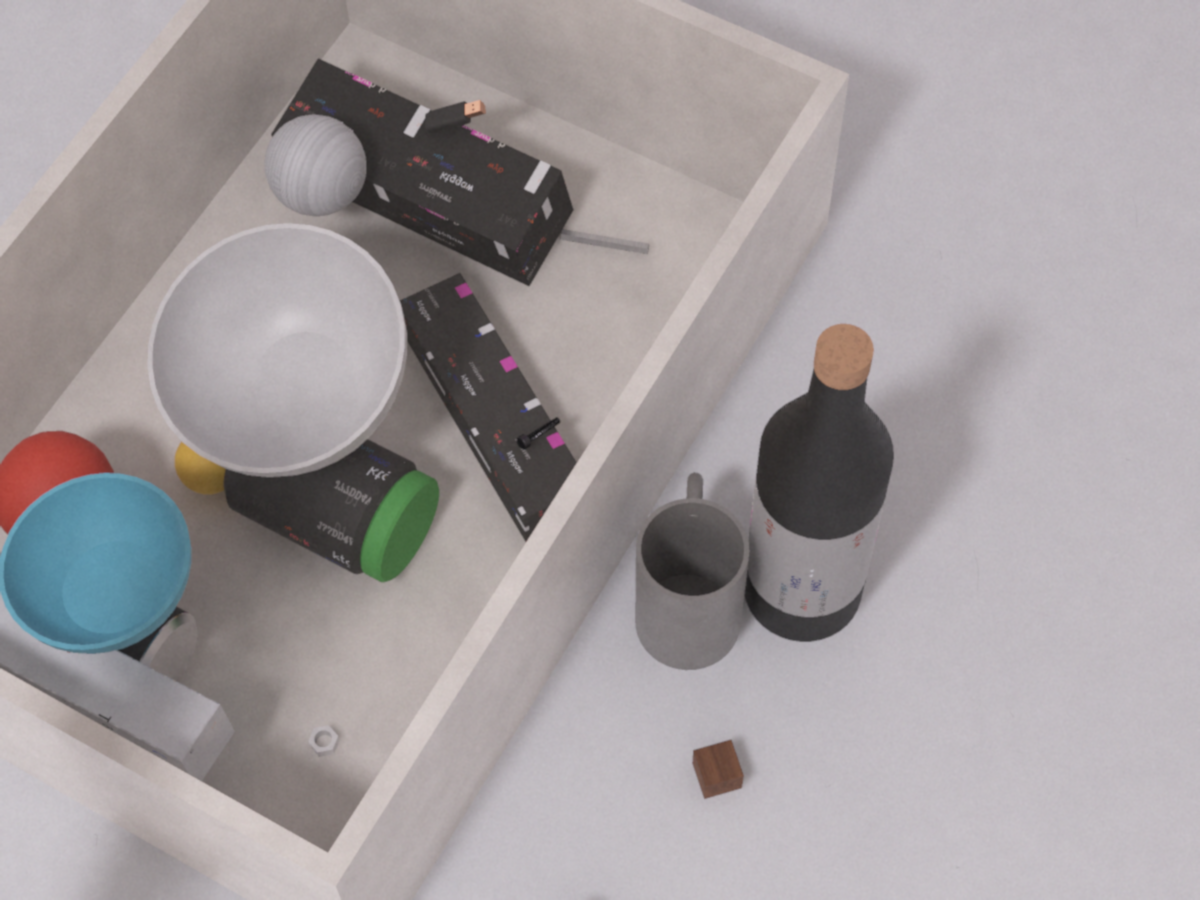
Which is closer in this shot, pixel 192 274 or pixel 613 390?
pixel 192 274

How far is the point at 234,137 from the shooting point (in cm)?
152.2

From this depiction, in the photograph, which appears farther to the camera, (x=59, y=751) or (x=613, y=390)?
(x=613, y=390)

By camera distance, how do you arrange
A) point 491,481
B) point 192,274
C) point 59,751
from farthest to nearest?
point 491,481, point 192,274, point 59,751

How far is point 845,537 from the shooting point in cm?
124.5

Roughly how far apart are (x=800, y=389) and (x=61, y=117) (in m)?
0.571

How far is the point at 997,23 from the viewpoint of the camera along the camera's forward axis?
160.4 cm

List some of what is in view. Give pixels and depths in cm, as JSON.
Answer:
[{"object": "nut", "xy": [320, 733], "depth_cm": 134.2}, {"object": "bowl", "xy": [278, 350], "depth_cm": 136.9}]

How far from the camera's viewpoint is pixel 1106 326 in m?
1.482

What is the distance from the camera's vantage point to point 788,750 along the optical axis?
1.342 metres

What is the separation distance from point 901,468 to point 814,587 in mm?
164

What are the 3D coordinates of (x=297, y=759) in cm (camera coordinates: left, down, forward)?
(18.6, 19.0, 133.9)

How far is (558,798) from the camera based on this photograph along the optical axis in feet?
4.361

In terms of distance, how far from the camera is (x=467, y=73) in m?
1.579

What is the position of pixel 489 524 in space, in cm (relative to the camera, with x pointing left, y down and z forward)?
(7.2, 4.8, 141.3)

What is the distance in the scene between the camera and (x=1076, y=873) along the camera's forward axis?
1304 millimetres

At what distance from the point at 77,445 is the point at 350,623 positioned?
205mm

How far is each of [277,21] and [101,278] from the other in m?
0.221
